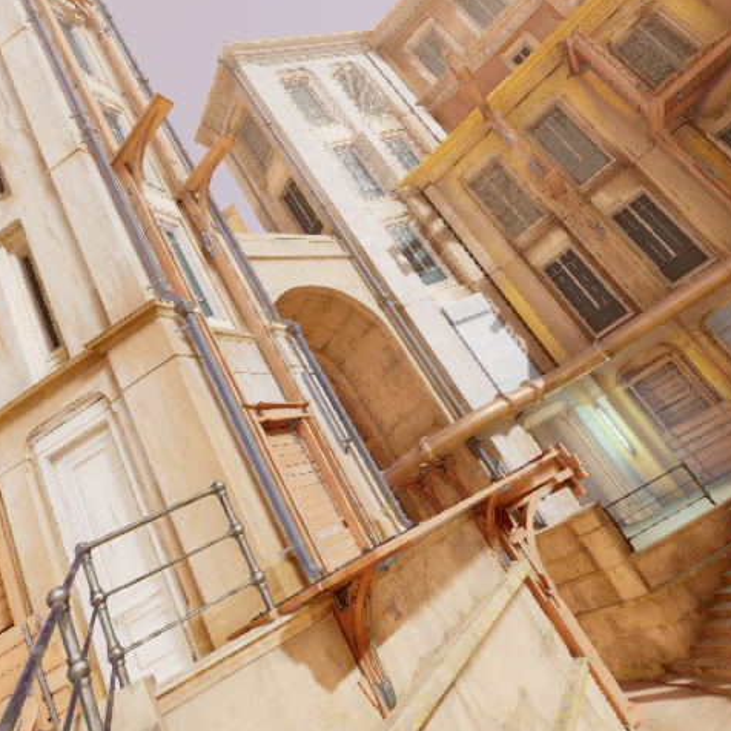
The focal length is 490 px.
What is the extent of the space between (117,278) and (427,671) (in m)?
7.02

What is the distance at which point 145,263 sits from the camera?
26.3 ft

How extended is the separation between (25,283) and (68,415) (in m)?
3.21

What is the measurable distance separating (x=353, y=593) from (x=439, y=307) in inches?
466

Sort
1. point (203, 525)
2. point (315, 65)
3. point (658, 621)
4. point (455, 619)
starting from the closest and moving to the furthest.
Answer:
point (455, 619) → point (203, 525) → point (658, 621) → point (315, 65)

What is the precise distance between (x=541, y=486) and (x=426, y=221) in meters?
11.0

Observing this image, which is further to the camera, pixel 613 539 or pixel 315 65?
pixel 315 65

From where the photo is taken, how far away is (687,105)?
13352mm

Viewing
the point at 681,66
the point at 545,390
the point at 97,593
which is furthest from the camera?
the point at 681,66

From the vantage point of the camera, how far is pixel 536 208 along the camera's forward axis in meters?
15.6

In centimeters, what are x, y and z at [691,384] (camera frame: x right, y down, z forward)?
(849, 52, 1349)

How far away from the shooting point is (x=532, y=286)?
1529 cm

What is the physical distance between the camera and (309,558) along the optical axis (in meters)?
6.04

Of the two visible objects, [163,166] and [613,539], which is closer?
[613,539]

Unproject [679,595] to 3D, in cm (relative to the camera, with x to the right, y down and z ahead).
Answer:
(605, 446, 988)

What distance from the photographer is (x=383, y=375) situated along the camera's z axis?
1463 centimetres

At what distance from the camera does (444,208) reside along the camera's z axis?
54.4 ft

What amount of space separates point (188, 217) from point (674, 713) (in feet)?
43.3

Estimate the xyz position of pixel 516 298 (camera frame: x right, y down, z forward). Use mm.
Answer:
(4528, -2010, 15295)

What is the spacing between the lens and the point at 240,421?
664 cm

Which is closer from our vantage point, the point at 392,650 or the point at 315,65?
the point at 392,650

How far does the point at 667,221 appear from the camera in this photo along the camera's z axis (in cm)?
1412

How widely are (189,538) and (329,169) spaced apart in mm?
13453
